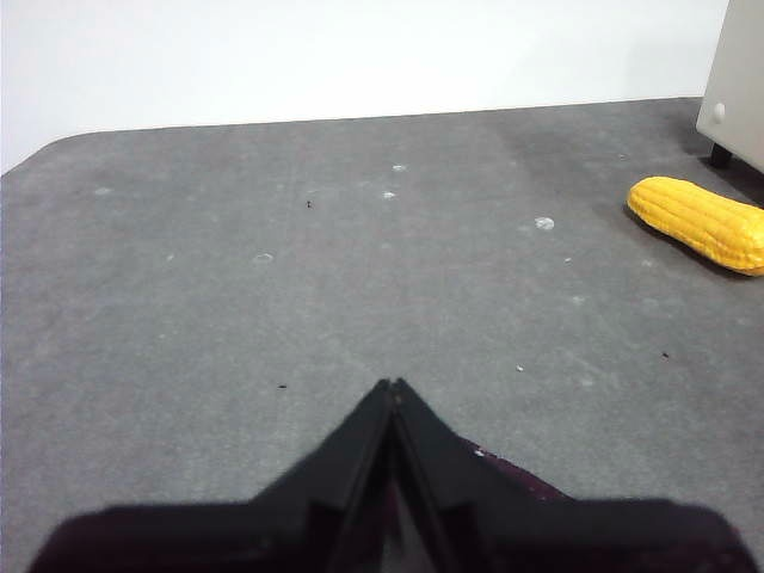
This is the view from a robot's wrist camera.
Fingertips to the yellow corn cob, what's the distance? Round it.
The gap between the jaw tips and the yellow corn cob is about 34 centimetres.
